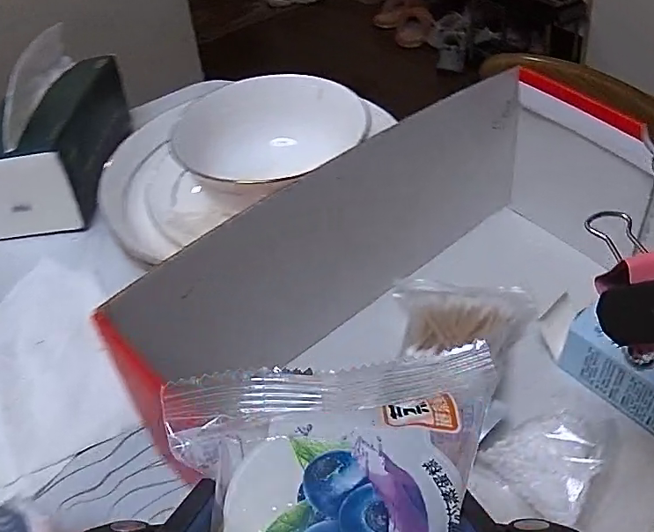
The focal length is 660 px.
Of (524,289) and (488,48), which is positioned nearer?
(524,289)

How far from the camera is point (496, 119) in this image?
0.38 metres

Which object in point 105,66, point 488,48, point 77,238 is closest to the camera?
point 77,238

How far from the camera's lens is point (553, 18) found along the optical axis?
1814mm

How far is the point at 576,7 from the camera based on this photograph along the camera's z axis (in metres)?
1.80

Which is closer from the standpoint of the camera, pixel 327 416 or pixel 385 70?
pixel 327 416

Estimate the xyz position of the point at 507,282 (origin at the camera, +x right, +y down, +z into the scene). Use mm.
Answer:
(109, 9, 391)

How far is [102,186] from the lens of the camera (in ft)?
1.33

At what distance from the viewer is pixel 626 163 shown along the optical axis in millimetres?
341

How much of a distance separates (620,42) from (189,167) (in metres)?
1.85

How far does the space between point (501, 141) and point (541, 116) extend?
31mm

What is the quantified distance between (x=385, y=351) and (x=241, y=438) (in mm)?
232

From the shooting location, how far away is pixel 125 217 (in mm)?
397

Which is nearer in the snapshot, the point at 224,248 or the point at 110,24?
the point at 224,248

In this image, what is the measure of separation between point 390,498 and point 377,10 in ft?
8.84

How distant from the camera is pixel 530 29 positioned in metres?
1.96

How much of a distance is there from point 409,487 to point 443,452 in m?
0.01

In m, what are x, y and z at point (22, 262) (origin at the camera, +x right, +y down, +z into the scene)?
(-0.222, -0.006, 0.448)

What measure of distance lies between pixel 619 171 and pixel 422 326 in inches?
5.75

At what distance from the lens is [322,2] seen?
2685 millimetres

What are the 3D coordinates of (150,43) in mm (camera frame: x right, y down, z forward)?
(-355, -457, 1256)

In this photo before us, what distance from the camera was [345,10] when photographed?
8.562 ft

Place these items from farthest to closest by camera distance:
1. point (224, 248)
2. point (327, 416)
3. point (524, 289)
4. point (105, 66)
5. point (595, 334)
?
1. point (105, 66)
2. point (524, 289)
3. point (595, 334)
4. point (224, 248)
5. point (327, 416)
